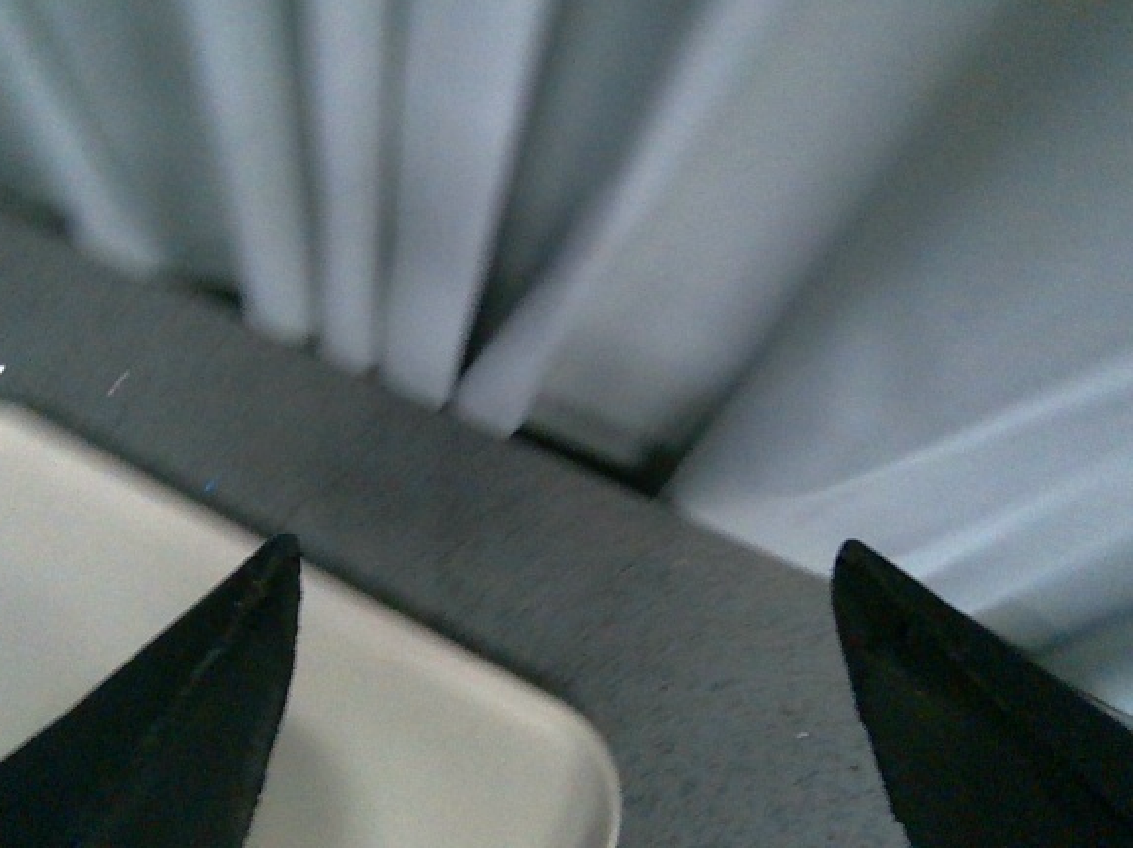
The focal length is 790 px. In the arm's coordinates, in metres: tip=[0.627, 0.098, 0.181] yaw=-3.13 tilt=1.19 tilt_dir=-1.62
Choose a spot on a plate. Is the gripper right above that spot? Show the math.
Plate: at (466, 752)
Spot straight below the gripper: (428, 819)
Offset right in the image ≈ 0.011 m
Offset up in the image ≈ 0.021 m
Image right, in the arm's axes = (cos(yaw), sin(yaw)) = (cos(-3.13), sin(-3.13)) = (-1.000, -0.012)
Image up, in the arm's axes = (-sin(yaw), cos(yaw)) = (0.012, -1.000)
Move = offset right × image right + offset up × image up = 0.011 × (-1.000, -0.012) + 0.021 × (0.012, -1.000) = (-0.011, -0.021) m
Goal = tip + move = (0.627, 0.098) + (-0.011, -0.021) = (0.616, 0.077) m
Distance to move = √((-0.011)² + (-0.021)²) = 0.024 m
Lined up (within 0.02 m)? 0.024 ≥ 0.02, so no
